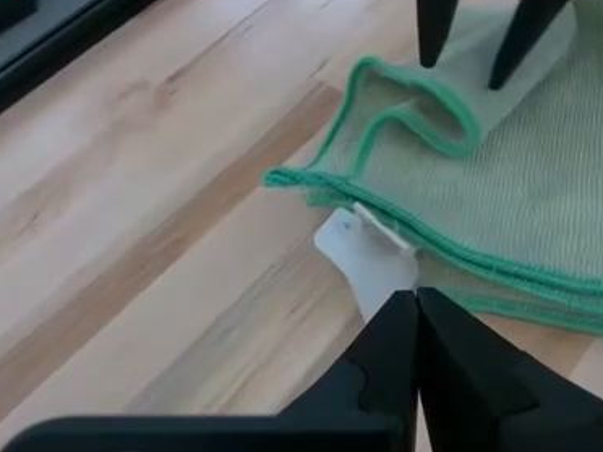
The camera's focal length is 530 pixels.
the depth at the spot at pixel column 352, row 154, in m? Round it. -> It's about 0.26 meters away.
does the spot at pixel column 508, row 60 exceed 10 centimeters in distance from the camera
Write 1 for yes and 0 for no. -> 1
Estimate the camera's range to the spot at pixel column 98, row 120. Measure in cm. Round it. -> Estimated at 36 centimeters.
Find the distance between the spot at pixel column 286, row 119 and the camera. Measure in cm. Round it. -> It's 31 centimeters away.
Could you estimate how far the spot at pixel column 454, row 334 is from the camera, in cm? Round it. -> I'd say 8 centimeters.
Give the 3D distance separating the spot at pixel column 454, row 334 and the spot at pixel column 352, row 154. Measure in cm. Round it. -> Just about 19 centimeters.
